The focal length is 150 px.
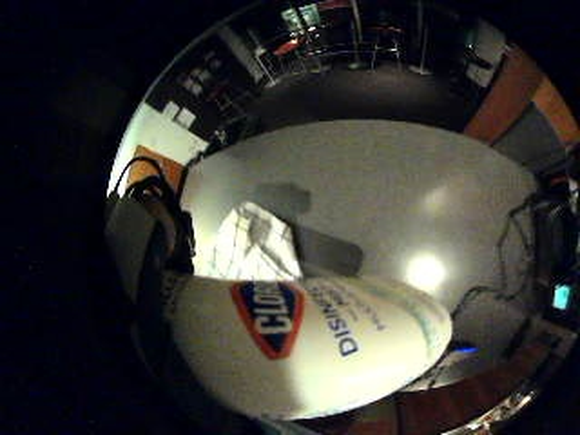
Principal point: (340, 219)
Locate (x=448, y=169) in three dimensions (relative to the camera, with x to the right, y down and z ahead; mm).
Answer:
(198, -91, 214)

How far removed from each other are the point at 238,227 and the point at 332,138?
0.293 m

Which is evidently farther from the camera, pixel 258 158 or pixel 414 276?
pixel 258 158

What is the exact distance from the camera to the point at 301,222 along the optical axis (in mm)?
276

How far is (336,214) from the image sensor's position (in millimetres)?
259

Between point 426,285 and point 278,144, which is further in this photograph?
point 278,144

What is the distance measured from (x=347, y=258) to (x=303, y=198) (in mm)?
141

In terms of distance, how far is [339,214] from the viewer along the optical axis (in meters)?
0.257

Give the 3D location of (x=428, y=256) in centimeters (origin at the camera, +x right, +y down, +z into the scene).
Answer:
(14.0, 5.9, 20.4)

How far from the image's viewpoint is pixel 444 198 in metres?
0.210

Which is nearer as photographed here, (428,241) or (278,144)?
(428,241)

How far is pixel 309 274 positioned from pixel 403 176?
0.788 feet

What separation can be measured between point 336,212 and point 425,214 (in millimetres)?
151

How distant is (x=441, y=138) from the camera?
224mm

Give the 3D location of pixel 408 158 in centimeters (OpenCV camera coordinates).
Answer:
(12.5, -11.0, 23.8)

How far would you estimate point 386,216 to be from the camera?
23.4 centimetres

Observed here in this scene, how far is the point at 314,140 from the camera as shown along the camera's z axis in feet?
0.989

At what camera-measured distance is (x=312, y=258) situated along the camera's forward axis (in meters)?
0.257

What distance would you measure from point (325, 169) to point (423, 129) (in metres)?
0.221

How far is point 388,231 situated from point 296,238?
16.7 cm

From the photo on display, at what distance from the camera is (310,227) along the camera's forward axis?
0.269 meters
